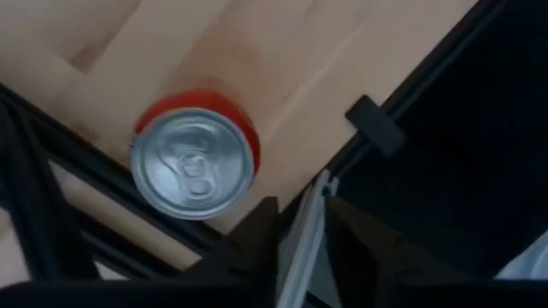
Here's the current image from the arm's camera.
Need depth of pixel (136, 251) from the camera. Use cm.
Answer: Estimated at 27.7 cm.
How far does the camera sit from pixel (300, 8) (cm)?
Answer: 25.1 cm or so.
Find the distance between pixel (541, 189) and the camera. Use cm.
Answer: Estimated at 33.3 cm.
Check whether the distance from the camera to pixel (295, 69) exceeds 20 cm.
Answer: yes
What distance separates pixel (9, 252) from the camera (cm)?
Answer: Pixel (9, 252) sits about 26.3 cm away.
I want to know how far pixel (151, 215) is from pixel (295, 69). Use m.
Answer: Around 0.169 m.
